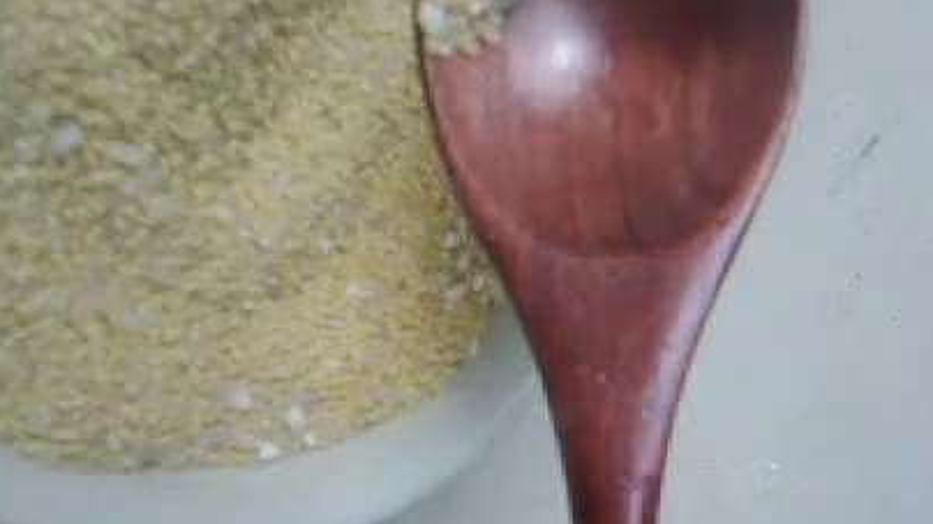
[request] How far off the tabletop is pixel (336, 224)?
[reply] ~38 millimetres
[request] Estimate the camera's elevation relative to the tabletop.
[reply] ~186 millimetres
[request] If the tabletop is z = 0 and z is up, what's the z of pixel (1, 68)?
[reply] ~51 millimetres
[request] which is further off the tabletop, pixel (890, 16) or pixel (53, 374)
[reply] pixel (53, 374)
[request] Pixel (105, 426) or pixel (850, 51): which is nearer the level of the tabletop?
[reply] pixel (850, 51)
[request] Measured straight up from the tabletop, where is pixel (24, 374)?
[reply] ~51 millimetres
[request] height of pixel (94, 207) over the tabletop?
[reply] ~45 millimetres
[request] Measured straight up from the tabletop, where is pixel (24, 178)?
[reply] ~49 millimetres
